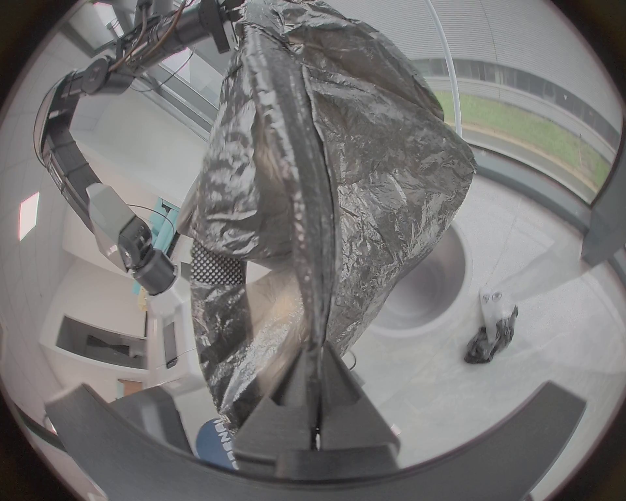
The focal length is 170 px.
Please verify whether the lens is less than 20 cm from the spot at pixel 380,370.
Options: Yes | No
No
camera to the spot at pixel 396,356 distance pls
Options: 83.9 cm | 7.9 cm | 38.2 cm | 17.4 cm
38.2 cm
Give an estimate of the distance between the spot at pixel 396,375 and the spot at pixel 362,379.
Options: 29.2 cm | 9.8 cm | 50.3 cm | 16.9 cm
9.8 cm
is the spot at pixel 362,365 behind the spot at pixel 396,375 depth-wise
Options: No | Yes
Yes
